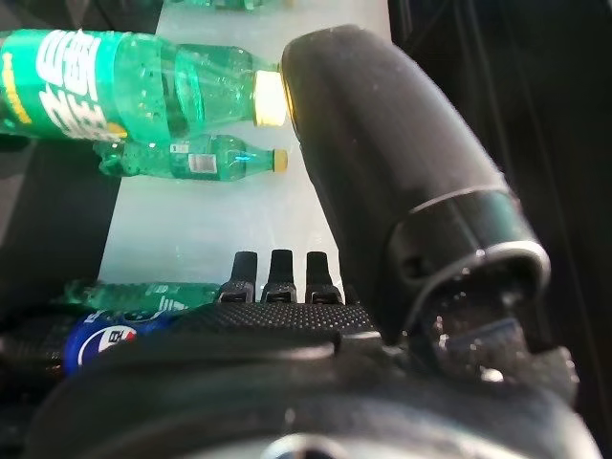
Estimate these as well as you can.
From the viewpoint of this photo, the bottle at (124, 76) is 14.3 cm away.
The front-to-back separation from the surface at (69, 115) back to the surface at (26, 143) is 9.3 cm.
The depth of the surface at (514, 117) exceeds that of the surface at (85, 53) by 6.8 cm.
The surface at (22, 182) has a depth from the camera of 23.8 cm.
A straight line from the bottle at (124, 76) to the surface at (26, 143) would be 17.8 cm long.
The depth of the surface at (523, 178) is 20.0 cm.
The range from the camera to the surface at (274, 188) is 32.5 cm.
Measured point to point, the surface at (514, 117) and the surface at (523, 178) are 4.6 cm apart.
